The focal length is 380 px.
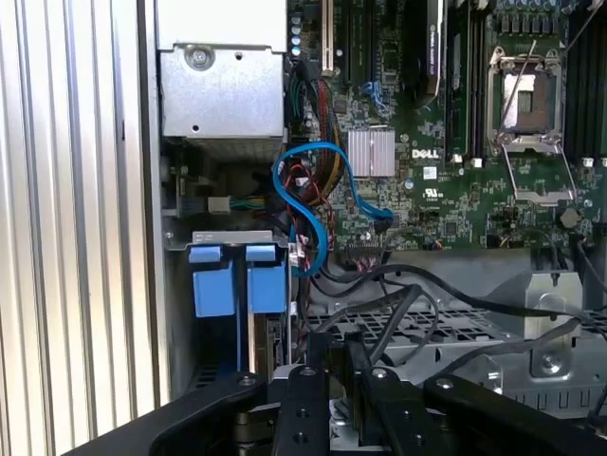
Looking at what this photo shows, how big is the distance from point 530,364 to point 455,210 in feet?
0.496

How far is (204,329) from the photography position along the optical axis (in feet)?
1.065

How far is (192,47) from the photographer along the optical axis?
19.1cm

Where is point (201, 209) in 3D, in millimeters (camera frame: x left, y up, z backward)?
(60, 14, -224)

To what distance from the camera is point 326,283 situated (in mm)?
372

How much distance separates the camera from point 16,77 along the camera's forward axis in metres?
0.323

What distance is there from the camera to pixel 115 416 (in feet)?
1.157

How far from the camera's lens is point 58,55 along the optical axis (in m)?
0.326

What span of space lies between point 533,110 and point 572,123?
0.141 feet

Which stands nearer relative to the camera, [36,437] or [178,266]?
[178,266]

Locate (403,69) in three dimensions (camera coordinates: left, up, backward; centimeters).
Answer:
(-9.3, 15.0, -34.5)

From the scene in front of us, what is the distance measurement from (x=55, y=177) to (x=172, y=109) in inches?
8.20

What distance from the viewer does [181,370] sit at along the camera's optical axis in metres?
0.247

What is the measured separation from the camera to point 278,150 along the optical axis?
0.834 ft

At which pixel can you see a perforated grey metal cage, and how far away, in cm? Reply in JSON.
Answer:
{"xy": [446, 324], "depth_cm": 33.7}

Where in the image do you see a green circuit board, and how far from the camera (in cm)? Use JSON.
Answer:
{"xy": [427, 190], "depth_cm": 36.7}

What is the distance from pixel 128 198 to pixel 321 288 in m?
0.200

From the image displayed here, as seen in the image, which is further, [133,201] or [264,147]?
[133,201]

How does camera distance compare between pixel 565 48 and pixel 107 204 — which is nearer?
pixel 107 204
